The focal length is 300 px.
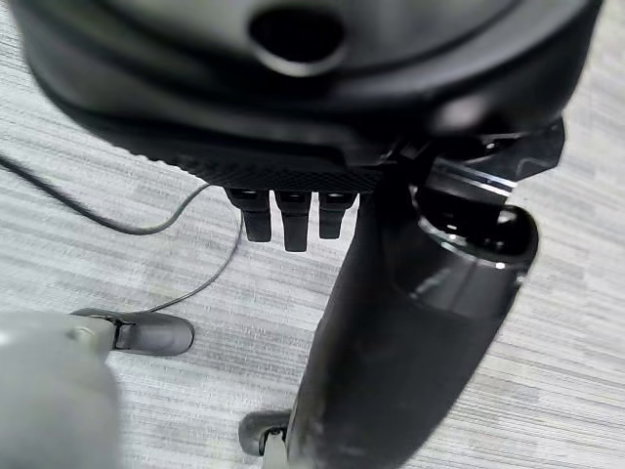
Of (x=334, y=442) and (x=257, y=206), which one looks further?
(x=257, y=206)

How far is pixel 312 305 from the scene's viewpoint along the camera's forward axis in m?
0.576

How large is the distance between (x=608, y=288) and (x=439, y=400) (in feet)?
3.065

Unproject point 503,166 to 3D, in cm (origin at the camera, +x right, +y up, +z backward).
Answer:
(3.6, 1.6, -6.1)

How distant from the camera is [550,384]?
655 mm

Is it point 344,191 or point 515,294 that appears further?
point 344,191

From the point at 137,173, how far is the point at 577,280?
3.222 ft

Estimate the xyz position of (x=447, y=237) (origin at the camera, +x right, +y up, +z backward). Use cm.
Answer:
(2.5, 0.2, -6.0)

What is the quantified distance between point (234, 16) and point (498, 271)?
2.43 inches

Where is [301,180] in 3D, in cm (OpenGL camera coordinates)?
(-0.7, 1.9, -8.3)

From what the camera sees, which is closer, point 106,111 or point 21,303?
point 106,111

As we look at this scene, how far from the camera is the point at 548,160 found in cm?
6.1

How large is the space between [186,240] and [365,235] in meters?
0.537

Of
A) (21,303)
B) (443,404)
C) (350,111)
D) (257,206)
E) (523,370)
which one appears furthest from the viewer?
(523,370)

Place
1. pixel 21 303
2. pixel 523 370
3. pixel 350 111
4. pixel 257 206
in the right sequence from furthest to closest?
pixel 523 370 → pixel 21 303 → pixel 257 206 → pixel 350 111

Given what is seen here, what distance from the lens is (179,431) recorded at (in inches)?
19.48

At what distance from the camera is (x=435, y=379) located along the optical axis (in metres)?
0.074

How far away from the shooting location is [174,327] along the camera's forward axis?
0.504m

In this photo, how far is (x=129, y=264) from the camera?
52.1cm

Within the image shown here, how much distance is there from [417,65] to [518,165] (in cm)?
3.1

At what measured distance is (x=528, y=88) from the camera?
0.050m

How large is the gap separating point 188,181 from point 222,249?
0.143 metres

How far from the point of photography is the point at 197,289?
53.3 centimetres
